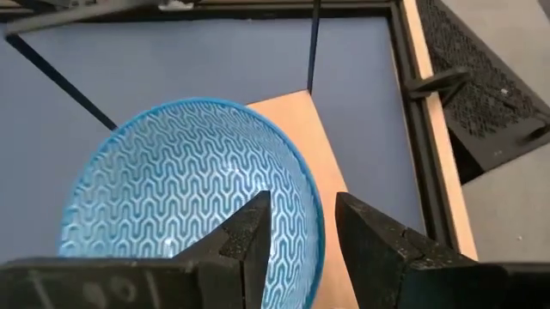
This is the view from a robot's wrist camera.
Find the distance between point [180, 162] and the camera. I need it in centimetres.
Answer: 16.1cm
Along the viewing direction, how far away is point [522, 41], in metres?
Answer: 1.383m
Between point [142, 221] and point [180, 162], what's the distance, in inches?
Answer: 1.5in
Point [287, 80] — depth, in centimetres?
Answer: 36.6cm
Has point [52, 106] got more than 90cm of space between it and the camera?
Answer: nope
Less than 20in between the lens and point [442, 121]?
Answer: yep
